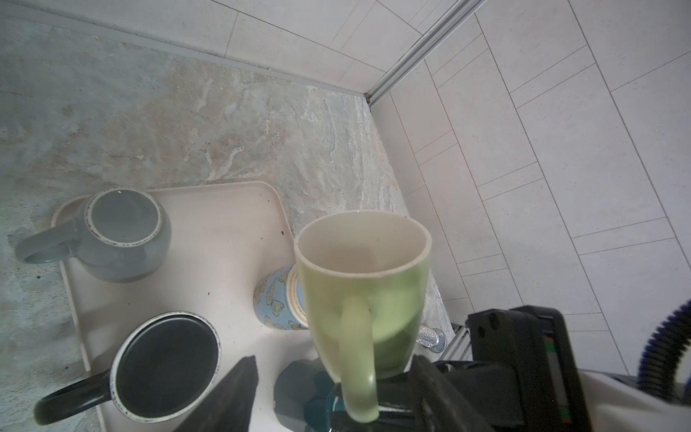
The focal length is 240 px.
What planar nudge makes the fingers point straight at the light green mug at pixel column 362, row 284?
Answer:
0.6 in right, 0.6 in up
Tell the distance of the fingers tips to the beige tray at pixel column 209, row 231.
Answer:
roughly 12.3 in
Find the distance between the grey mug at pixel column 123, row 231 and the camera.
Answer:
roughly 8.2 in
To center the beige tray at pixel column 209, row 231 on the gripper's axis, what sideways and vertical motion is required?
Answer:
6.9 in left, 2.7 in down
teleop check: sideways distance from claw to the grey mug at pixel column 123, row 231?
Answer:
7.1 in left
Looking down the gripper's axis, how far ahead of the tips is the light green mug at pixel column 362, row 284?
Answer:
roughly 1.1 in
